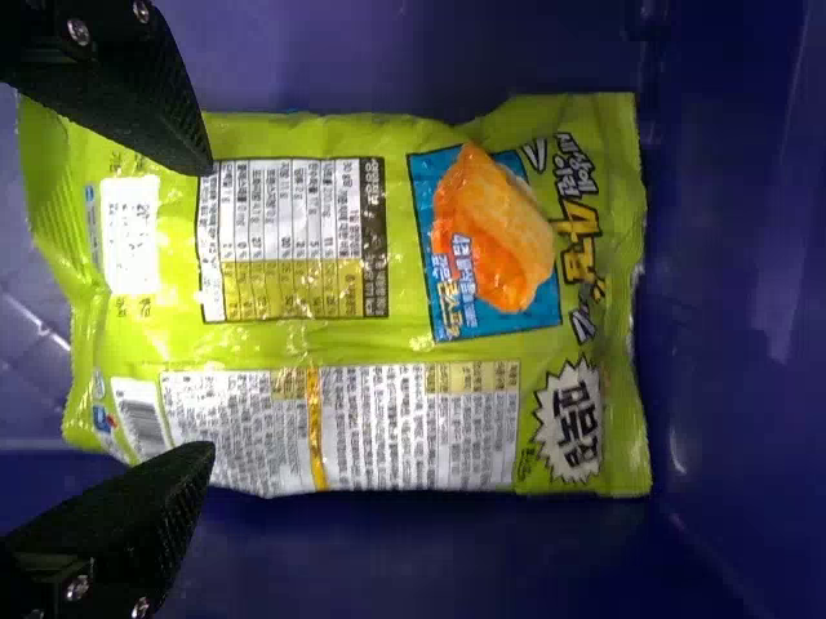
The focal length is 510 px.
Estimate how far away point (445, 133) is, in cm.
18.3
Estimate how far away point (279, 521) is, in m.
0.194
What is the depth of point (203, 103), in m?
0.208
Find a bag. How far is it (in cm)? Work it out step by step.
Location: (387, 339)
Edge pixels: (333, 115), (335, 489)
Size in the image = √((335 - 333)² + (489 - 115)²) = 374 px
True size ≈ 13.8 cm
Depth = focal length × true size / size in the image = 510 × 13.8 / 374 = 18.8 cm
